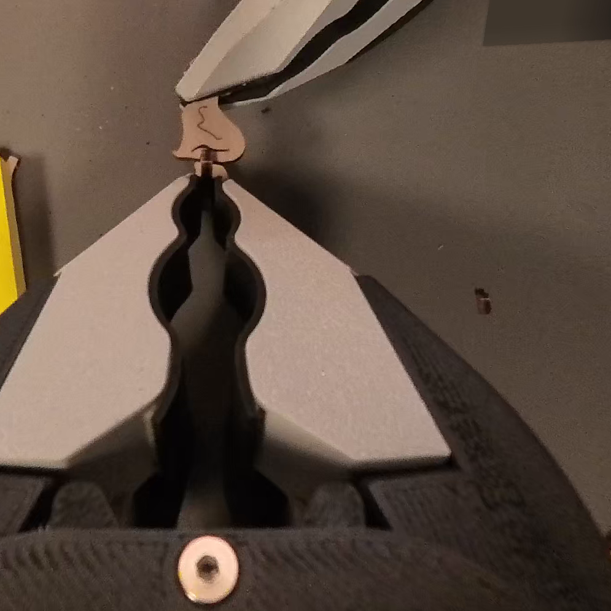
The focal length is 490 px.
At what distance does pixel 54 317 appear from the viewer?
81 millimetres

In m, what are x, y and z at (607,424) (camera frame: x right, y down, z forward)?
(0.088, 0.033, 0.180)

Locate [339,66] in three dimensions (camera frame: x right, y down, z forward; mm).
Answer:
(10, -82, 161)

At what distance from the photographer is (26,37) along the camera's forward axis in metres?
0.14

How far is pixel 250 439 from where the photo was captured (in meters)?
0.08

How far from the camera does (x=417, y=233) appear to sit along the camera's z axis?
172mm

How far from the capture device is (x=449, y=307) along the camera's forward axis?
171mm

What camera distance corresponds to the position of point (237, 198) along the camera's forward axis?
0.12 meters

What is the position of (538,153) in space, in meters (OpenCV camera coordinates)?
(0.081, -0.058, 0.194)

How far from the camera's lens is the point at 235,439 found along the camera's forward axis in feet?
0.47

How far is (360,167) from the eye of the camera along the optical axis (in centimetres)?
17.0

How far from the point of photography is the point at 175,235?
0.331ft
